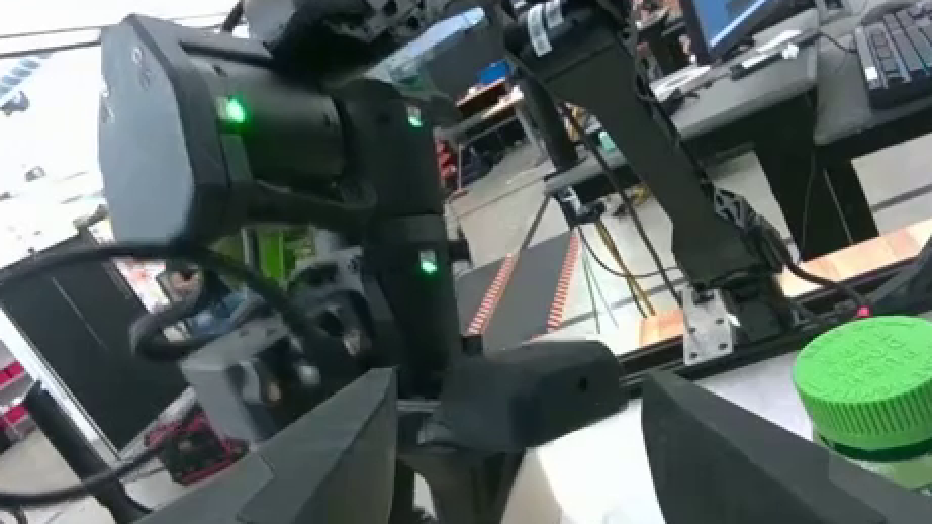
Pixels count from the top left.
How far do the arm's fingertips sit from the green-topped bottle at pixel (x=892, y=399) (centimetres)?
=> 13.5
